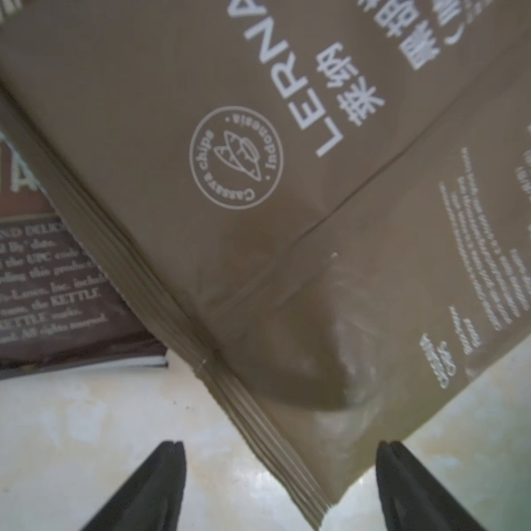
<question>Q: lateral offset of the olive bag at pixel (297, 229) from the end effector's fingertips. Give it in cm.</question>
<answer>right: 0.8 cm</answer>
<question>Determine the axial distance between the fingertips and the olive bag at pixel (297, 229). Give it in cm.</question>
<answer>around 2.9 cm</answer>
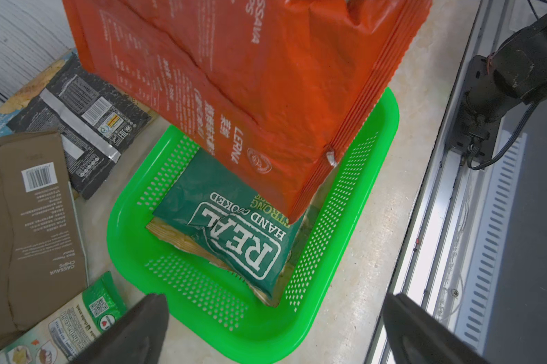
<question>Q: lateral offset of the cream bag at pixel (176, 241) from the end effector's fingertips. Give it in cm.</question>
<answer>left: 12.3 cm</answer>
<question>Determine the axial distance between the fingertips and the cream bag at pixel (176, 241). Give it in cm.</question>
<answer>around 17.7 cm</answer>
